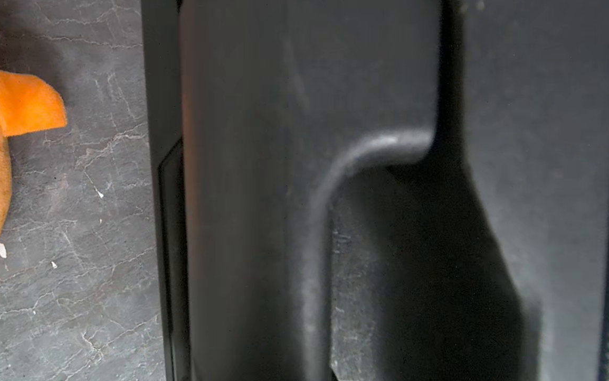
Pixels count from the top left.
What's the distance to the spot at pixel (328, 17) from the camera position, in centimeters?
5.9 centimeters
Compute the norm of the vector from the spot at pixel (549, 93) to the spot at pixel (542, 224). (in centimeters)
2.2 centimeters
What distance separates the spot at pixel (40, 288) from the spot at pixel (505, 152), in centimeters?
26.5 centimeters
